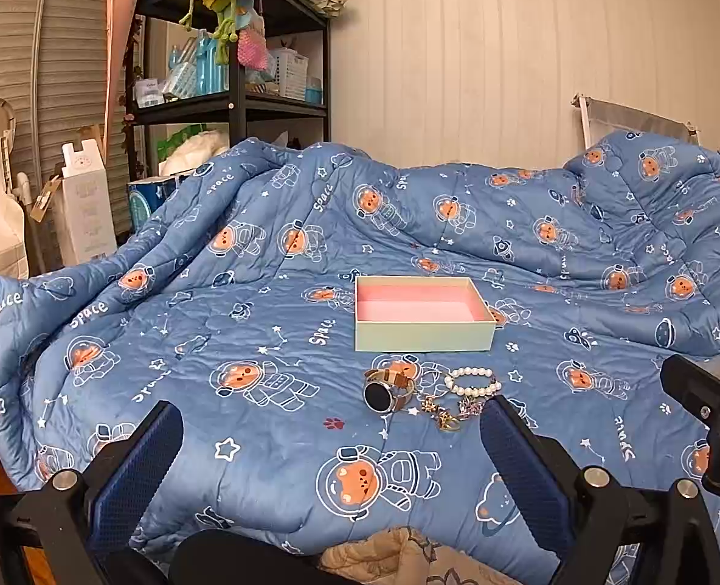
Q1. If you measured from the camera, would the watch located at [382, 394] or the open pale green box located at [423, 338] be closer?
A1. the watch

Q2. Please report the distance between the lens and the black shelf rack located at [237, 95].
A2. roughly 91.6 centimetres

Q3. Going by depth from the camera, is pixel [101, 469] the nearer one relative to the blue space-print quilt located at [242, 359]? (Y/N)
A3. Y

Q4. What distance is pixel [415, 291] from the camera at?
A4. roughly 63.8 centimetres

Q5. How far off is pixel [289, 129] from whoever took this picture?
A5. roughly 169.3 centimetres

Q6. between pixel [202, 372] and pixel [612, 142] which is further from camera
A6. pixel [612, 142]

Q7. Between pixel [537, 450] and pixel [410, 14], what's closest to the camera?
A7. pixel [537, 450]

Q8. How far is pixel [612, 142] to the black shelf rack located at [237, 95]?
A8. roughly 106.9 centimetres

